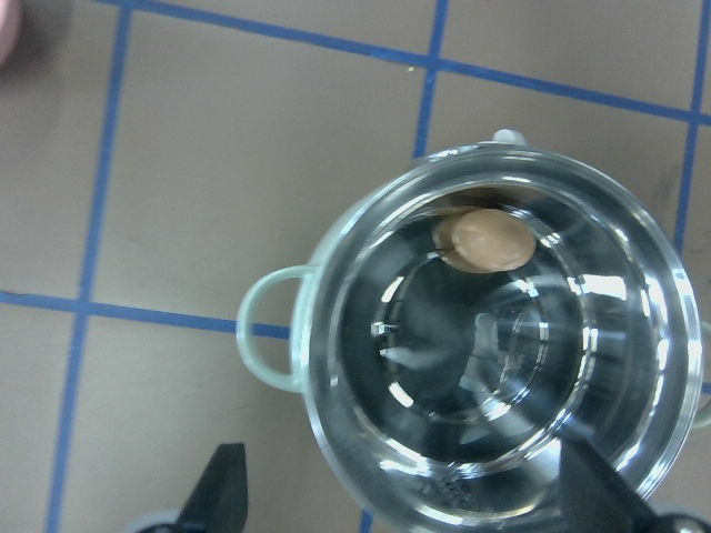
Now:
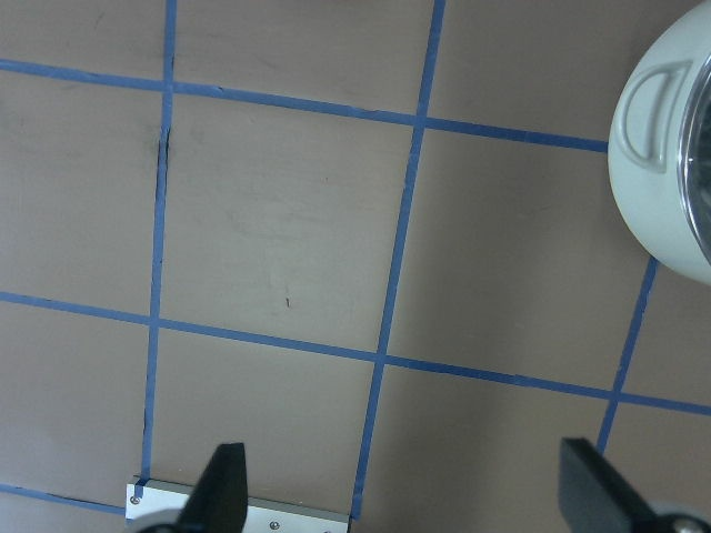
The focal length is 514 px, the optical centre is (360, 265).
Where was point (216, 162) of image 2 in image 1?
out of view
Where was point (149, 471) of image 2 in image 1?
out of view
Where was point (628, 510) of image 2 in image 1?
on the gripper
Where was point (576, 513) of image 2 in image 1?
on the gripper
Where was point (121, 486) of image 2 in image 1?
out of view
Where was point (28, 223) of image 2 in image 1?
out of view
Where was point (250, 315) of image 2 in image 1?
out of view
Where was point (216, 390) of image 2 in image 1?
out of view
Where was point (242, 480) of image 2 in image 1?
on the gripper
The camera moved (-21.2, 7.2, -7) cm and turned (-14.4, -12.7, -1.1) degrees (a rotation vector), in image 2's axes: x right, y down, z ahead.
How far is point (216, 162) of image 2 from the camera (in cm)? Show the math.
Same point in image 1: out of view, so can't triangulate
Depth ≈ 49.3 cm
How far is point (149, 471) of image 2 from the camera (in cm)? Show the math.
Same point in image 1: out of view, so can't triangulate
Depth ≈ 57.6 cm
